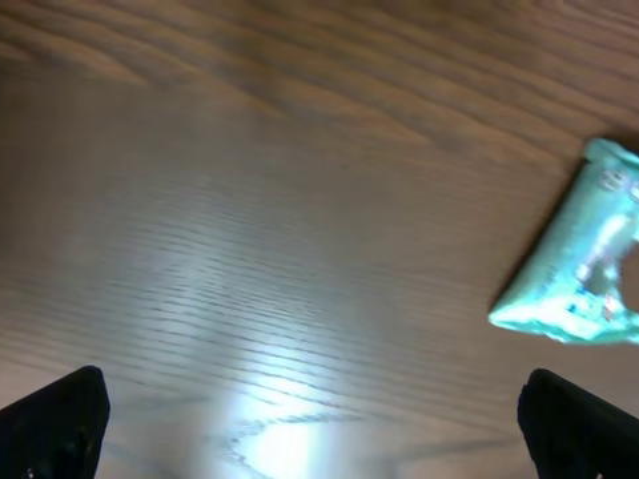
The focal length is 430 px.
In this image, the teal packet sits on the gripper's right.
The gripper's remaining advance to be level with the teal packet is 13.9 centimetres.
